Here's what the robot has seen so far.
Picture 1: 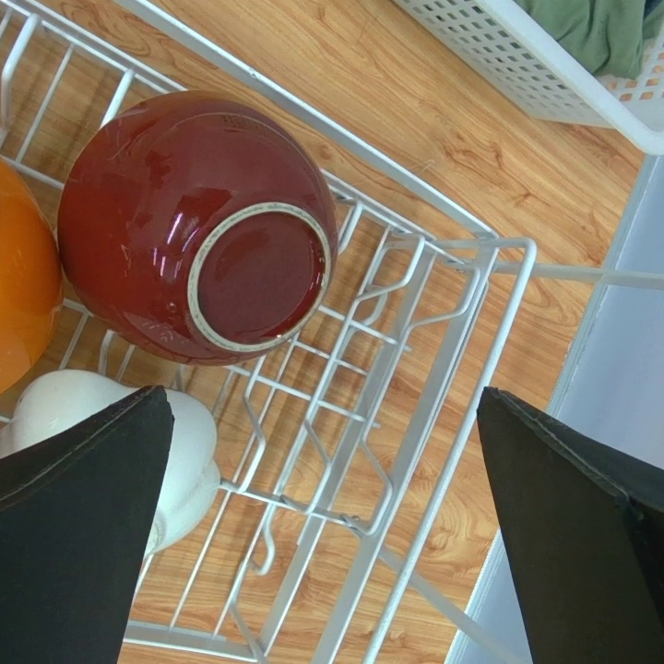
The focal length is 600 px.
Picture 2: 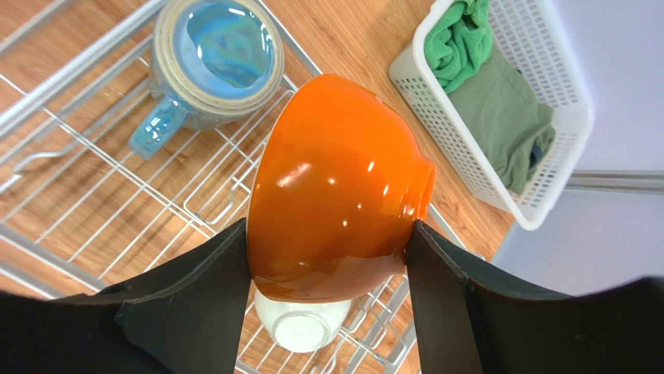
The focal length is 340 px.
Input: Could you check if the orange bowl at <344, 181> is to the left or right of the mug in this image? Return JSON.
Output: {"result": "right"}
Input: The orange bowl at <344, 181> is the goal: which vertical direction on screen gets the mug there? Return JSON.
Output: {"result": "down"}
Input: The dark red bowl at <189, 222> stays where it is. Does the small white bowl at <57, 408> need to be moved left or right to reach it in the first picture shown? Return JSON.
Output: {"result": "right"}
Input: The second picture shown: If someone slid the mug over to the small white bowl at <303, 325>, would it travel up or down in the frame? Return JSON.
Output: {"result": "down"}
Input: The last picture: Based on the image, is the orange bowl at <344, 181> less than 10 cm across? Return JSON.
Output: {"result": true}
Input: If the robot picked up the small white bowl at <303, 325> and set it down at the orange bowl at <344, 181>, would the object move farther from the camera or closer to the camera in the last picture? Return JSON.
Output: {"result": "closer"}
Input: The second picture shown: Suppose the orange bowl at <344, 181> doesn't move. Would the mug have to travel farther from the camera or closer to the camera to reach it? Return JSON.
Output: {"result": "closer"}
